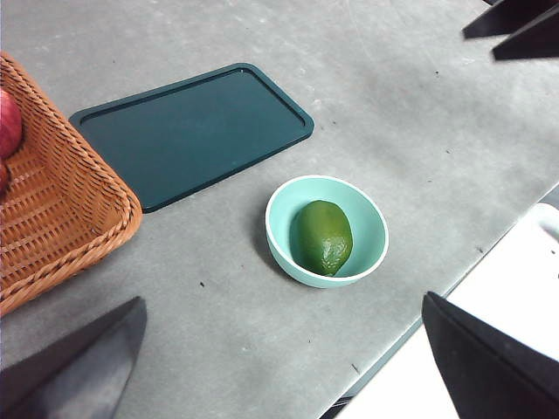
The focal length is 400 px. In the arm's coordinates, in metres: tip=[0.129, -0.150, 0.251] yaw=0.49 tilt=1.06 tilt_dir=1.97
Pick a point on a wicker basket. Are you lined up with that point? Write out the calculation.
Wicker basket: pixel (61, 219)
Spot straight below the gripper: below the picture
Offset right in the picture ≈ -0.181 m
Offset up in the picture ≈ 0.179 m
Picture right, in the arm's axes = (cos(yaw), sin(yaw)) = (cos(0.49), sin(0.49)) = (0.882, 0.471)
Picture up, in the arm's axes = (-sin(yaw), cos(yaw)) = (-0.471, 0.882)
Move = offset right × picture right + offset up × picture up = -0.181 × (0.882, 0.471) + 0.179 × (-0.471, 0.882) = (-0.244, 0.073) m
New position = tip + move = (0.129, -0.150) + (-0.244, 0.073) = (-0.115, -0.077) m
Distance to move = √((-0.244)² + 0.073²) = 0.255 m
Lined up (within 0.02 m)? 0.255 ≥ 0.02, so no
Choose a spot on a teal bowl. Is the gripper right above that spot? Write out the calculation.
Teal bowl: pixel (279, 210)
Spot straight below the gripper: below the picture
Offset right in the picture ≈ 0.026 m
Offset up in the picture ≈ 0.205 m
Picture right, in the arm's axes = (cos(yaw), sin(yaw)) = (cos(0.49), sin(0.49)) = (0.882, 0.471)
Picture up, in the arm's axes = (-sin(yaw), cos(yaw)) = (-0.471, 0.882)
Move = offset right × picture right + offset up × picture up = 0.026 × (0.882, 0.471) + 0.205 × (-0.471, 0.882) = (-0.074, 0.193) m
New position = tip + move = (0.129, -0.150) + (-0.074, 0.193) = (0.055, 0.043) m
Distance to move = √((-0.074)² + 0.193²) = 0.207 m
Lined up (within 0.02 m)? 0.207 ≥ 0.02, so no
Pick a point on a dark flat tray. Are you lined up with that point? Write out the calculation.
Dark flat tray: pixel (188, 131)
Spot straight below the gripper: below the picture
Offset right in the picture ≈ -0.087 m
Offset up in the picture ≈ 0.331 m
Picture right, in the arm's axes = (cos(yaw), sin(yaw)) = (cos(0.49), sin(0.49)) = (0.882, 0.471)
Picture up, in the arm's axes = (-sin(yaw), cos(yaw)) = (-0.471, 0.882)
Move = offset right × picture right + offset up × picture up = -0.087 × (0.882, 0.471) + 0.331 × (-0.471, 0.882) = (-0.233, 0.251) m
New position = tip + move = (0.129, -0.150) + (-0.233, 0.251) = (-0.104, 0.101) m
Distance to move = √((-0.233)² + 0.251²) = 0.342 m
Lined up (within 0.02 m)? 0.342 ≥ 0.02, so no
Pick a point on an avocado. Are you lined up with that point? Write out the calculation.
Avocado: pixel (322, 236)
Spot straight below the gripper: below the picture
Offset right in the picture ≈ 0.066 m
Offset up in the picture ≈ 0.169 m
Picture right, in the arm's axes = (cos(yaw), sin(yaw)) = (cos(0.49), sin(0.49)) = (0.882, 0.471)
Picture up, in the arm's axes = (-sin(yaw), cos(yaw)) = (-0.471, 0.882)
Move = offset right × picture right + offset up × picture up = 0.066 × (0.882, 0.471) + 0.169 × (-0.471, 0.882) = (-0.021, 0.180) m
New position = tip + move = (0.129, -0.150) + (-0.021, 0.180) = (0.108, 0.030) m
Distance to move = √((-0.021)² + 0.180²) = 0.181 m
Lined up (within 0.02 m)? 0.181 ≥ 0.02, so no
